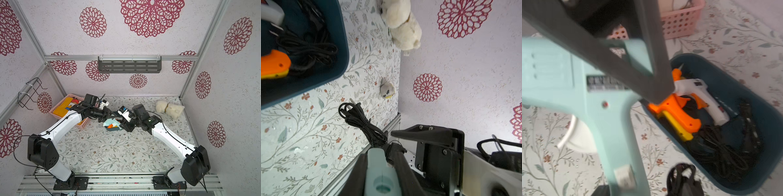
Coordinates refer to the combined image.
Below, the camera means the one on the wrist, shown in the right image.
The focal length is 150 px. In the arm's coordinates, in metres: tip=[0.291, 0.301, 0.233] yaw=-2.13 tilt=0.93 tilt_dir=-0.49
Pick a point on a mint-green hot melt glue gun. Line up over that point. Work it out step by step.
Mint-green hot melt glue gun: at (547, 76)
Spot straight below the gripper: (646, 195)
Gap right in the picture ≈ -0.049 m
Gap up in the picture ≈ 0.052 m
Picture right, in the arm's axes = (cos(yaw), sin(yaw)) = (cos(-2.13), sin(-2.13)) = (-0.531, -0.848)
Picture up, in the arm's axes = (-sin(yaw), cos(yaw)) = (0.848, -0.531)
Move = gap right · picture right + gap up · picture up = -0.049 · (-0.531, -0.848) + 0.052 · (0.848, -0.531) = (0.070, 0.014) m
Target = tip + move = (0.291, 0.301) + (0.070, 0.014) = (0.361, 0.315) m
Distance to move = √(0.070² + 0.014²) = 0.071 m
Lined up before moving (within 0.02 m)? 0.071 ≥ 0.02, so no
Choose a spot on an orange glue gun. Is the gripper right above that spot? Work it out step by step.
Orange glue gun: at (680, 114)
Spot straight below the gripper: (646, 195)
Gap right in the picture ≈ 0.048 m
Gap up in the picture ≈ 0.125 m
Picture right, in the arm's axes = (cos(yaw), sin(yaw)) = (cos(-2.13), sin(-2.13)) = (-0.531, -0.848)
Picture up, in the arm's axes = (-sin(yaw), cos(yaw)) = (0.848, -0.531)
Move = gap right · picture right + gap up · picture up = 0.048 · (-0.531, -0.848) + 0.125 · (0.848, -0.531) = (0.081, -0.107) m
Target = tip + move = (0.291, 0.301) + (0.081, -0.107) = (0.372, 0.194) m
Distance to move = √(0.081² + (-0.107)²) = 0.134 m
Lined up (within 0.02 m)? 0.134 ≥ 0.02, so no
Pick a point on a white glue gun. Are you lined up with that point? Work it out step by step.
White glue gun: at (700, 92)
Spot straight below the gripper: (646, 195)
Gap right in the picture ≈ 0.096 m
Gap up in the picture ≈ 0.171 m
Picture right, in the arm's axes = (cos(yaw), sin(yaw)) = (cos(-2.13), sin(-2.13)) = (-0.531, -0.848)
Picture up, in the arm's axes = (-sin(yaw), cos(yaw)) = (0.848, -0.531)
Move = gap right · picture right + gap up · picture up = 0.096 · (-0.531, -0.848) + 0.171 · (0.848, -0.531) = (0.094, -0.172) m
Target = tip + move = (0.291, 0.301) + (0.094, -0.172) = (0.385, 0.129) m
Distance to move = √(0.094² + (-0.172)²) = 0.196 m
Lined up (within 0.02 m)? 0.196 ≥ 0.02, so no
